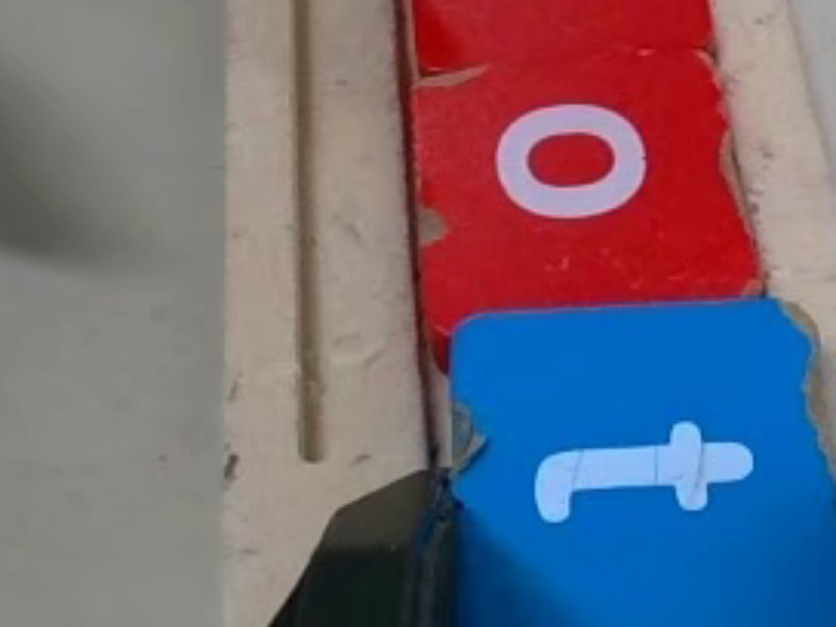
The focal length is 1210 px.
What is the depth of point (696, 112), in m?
0.117
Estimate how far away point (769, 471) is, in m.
0.092
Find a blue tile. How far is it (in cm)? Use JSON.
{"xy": [650, 481], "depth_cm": 9.2}
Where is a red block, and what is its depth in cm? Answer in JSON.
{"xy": [576, 182], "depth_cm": 11.4}
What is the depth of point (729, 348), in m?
0.097
